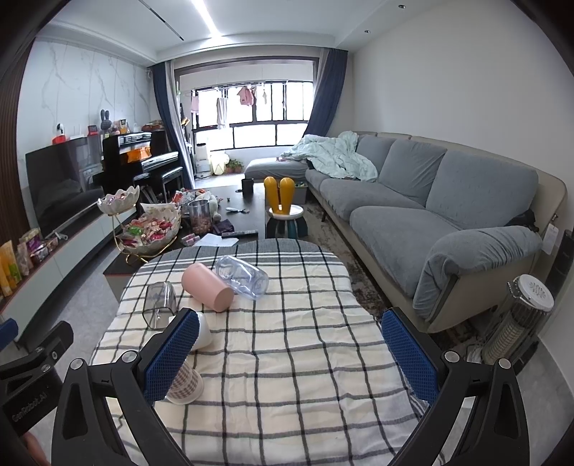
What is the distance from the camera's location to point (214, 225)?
100.0 cm

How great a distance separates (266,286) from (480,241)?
60.6 cm

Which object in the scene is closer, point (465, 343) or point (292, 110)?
point (465, 343)

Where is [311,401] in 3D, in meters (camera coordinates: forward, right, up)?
(0.264, 0.032, -0.225)

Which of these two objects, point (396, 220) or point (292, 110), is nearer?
point (396, 220)

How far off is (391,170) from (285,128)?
3.325 meters

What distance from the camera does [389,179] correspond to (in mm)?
1752

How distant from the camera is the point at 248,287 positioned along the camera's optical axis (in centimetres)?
43.5

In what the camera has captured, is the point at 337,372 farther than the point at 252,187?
No

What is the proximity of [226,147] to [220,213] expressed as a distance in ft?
12.713

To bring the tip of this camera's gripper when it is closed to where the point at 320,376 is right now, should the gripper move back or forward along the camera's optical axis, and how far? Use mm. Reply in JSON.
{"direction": "forward", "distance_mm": 174}

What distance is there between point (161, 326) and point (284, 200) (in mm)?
1241

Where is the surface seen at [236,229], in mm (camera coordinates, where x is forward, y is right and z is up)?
(981, -242, 78)

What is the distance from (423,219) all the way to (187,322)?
1288 mm

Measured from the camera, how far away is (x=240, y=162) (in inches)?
178.90

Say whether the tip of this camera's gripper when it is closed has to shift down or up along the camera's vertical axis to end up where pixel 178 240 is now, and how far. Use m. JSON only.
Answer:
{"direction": "up", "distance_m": 0.063}

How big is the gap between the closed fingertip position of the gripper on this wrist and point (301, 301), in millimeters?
340

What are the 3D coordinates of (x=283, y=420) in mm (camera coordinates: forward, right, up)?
(237, -9, -241)

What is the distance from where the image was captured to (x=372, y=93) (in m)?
2.297

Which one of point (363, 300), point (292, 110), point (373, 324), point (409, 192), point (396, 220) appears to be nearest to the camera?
point (373, 324)

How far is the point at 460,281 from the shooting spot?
0.488 meters

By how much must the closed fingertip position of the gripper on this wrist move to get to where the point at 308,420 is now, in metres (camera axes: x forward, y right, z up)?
(0.107, 0.025, -0.205)

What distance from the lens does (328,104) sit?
2913 millimetres

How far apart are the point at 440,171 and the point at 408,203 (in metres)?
0.339

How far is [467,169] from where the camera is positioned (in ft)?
3.097

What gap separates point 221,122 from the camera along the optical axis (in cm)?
383.7

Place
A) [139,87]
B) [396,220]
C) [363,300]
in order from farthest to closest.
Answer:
[139,87]
[363,300]
[396,220]
